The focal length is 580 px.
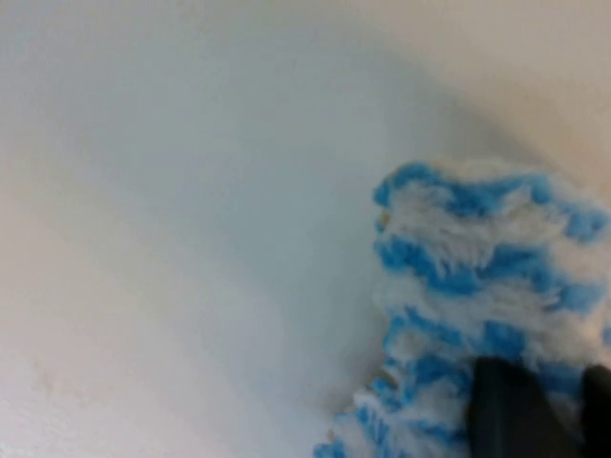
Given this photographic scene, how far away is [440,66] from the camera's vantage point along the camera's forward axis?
145 mm

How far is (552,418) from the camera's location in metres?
0.088

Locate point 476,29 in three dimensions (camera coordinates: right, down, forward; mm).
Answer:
(44, -51, 144)

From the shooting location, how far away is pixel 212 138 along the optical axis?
0.154m

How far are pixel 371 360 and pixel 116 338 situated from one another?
7.2cm

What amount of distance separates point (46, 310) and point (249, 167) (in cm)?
7.2

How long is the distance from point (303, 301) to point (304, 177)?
3.4cm

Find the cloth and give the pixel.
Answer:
[477,248]

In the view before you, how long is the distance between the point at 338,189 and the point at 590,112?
6.5 cm

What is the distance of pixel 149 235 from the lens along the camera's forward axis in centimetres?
16.0

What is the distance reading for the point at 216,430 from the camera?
166mm

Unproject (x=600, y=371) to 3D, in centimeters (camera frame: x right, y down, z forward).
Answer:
(5.3, 2.4, 10.3)

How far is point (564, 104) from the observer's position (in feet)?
0.473

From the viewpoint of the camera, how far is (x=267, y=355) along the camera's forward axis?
0.528 feet

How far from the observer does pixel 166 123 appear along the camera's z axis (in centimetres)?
15.5
